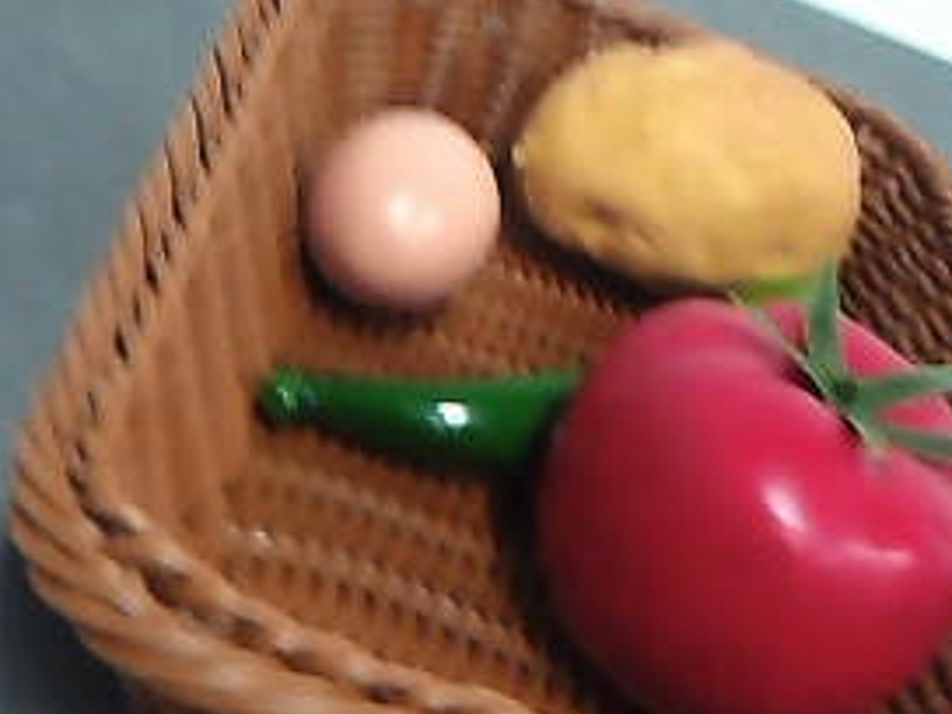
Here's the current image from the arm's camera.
From the viewpoint of someone facing the lens, which side is the tomato at pixel column 761, row 512 on when compared to the green pepper at pixel column 421, row 411, right or left?
Left
With y growing downward, would a filter keeping objects whose y is smaller than the y of the tomato at pixel column 761, row 512 keep the pale pink fruit at pixel column 407, row 211?
Yes
From the camera's own point of view, is the tomato at pixel column 761, row 512 toward its right or left?
Right
Plotting raw top-origin pixel (x, y) centers on a standard y-up chart, which point sits nearer the chart's top, the pale pink fruit at pixel column 407, row 211 or the green pepper at pixel column 421, row 411?
The green pepper
Sweeping the green pepper at pixel column 421, row 411 farther from the orange fruit at pixel column 687, row 159: fingers go on which side of the green pepper at pixel column 421, row 411, left or right, in the camera view?
Right
Which of the green pepper at pixel column 421, row 411 or the orange fruit at pixel column 687, row 159 survives longer if the picture is cropped downward from its top?
The green pepper
